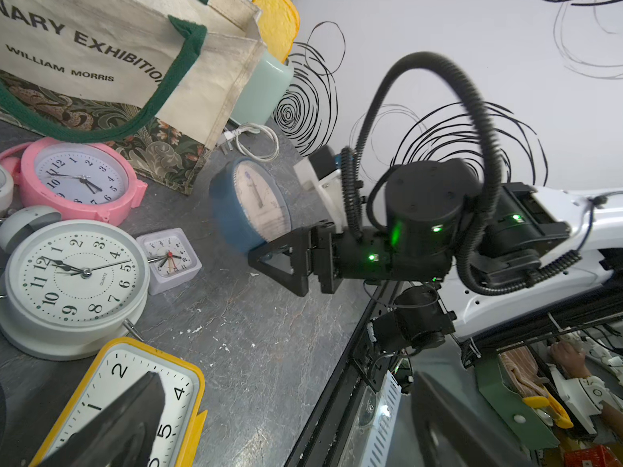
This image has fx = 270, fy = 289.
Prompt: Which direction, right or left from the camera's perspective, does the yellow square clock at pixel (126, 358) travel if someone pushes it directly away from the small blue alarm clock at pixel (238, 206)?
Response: left

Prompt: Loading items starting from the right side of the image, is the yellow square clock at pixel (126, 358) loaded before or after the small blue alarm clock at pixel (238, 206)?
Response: after

